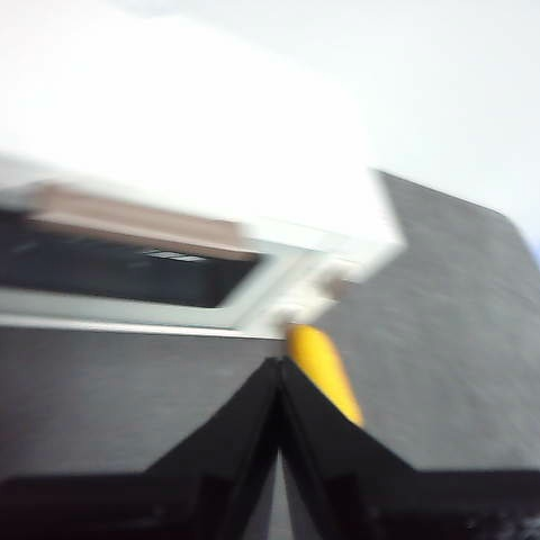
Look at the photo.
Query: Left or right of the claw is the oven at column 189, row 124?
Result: With respect to the fingers, the oven at column 189, row 124 is located on the left.
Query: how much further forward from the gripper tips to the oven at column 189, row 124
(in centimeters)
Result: In the gripper's forward direction, the gap from the tips to the oven at column 189, row 124 measures 25.8 cm.
